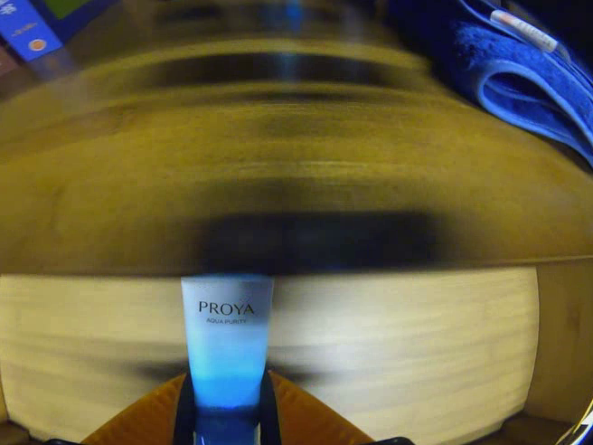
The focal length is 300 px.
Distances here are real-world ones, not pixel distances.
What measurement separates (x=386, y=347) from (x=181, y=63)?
0.653 ft

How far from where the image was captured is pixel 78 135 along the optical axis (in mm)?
88

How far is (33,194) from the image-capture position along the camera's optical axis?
76 millimetres

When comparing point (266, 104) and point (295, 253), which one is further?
point (266, 104)

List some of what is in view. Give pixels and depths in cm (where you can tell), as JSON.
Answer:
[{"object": "blue tube", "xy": [226, 360]}, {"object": "small white tube", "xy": [522, 30]}, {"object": "open drawer", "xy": [369, 351], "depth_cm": 15.4}, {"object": "countertop", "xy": [233, 170], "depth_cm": 8.4}, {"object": "folded blue towel", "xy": [504, 71]}]

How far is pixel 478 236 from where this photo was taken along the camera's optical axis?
0.277 feet

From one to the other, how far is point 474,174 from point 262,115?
0.256 feet

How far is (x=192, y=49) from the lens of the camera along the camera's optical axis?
0.112 m

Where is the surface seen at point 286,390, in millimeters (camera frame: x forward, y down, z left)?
(103, 78, 1)

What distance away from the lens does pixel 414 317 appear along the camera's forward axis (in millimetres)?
162

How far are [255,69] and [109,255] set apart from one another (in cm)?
9.7

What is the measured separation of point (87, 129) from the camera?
3.51 inches

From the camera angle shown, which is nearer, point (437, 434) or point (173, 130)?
point (173, 130)

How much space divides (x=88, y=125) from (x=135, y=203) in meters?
0.053

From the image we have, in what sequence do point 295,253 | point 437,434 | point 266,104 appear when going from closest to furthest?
1. point 295,253
2. point 266,104
3. point 437,434

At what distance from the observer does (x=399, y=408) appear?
0.142m

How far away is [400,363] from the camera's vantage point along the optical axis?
15.3 centimetres

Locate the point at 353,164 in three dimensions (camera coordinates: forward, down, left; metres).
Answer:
(0.089, -0.021, -0.018)
